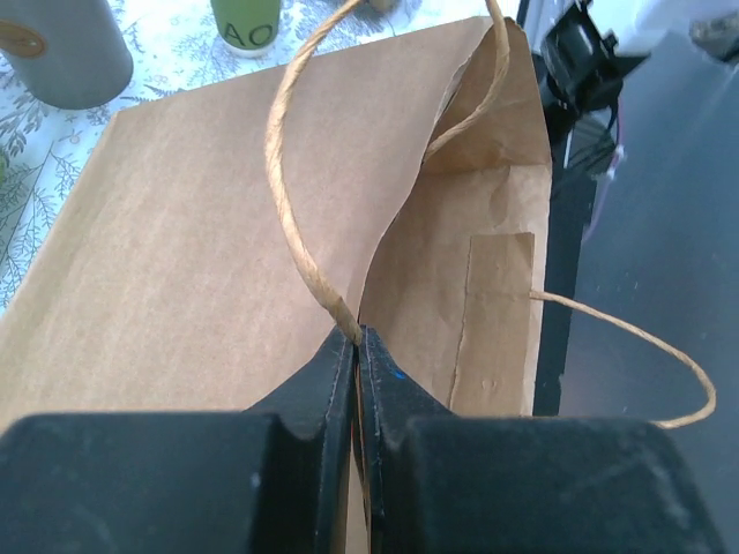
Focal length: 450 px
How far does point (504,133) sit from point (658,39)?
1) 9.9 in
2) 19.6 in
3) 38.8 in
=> 1) 9.9 in
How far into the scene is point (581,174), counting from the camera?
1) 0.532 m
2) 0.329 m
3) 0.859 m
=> 1) 0.532 m
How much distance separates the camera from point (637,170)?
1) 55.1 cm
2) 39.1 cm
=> 1) 55.1 cm
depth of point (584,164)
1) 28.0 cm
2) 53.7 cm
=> 2) 53.7 cm
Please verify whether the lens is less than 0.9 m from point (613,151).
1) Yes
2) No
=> 1) Yes
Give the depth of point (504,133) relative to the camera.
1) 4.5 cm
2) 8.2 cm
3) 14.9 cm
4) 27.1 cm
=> 4) 27.1 cm
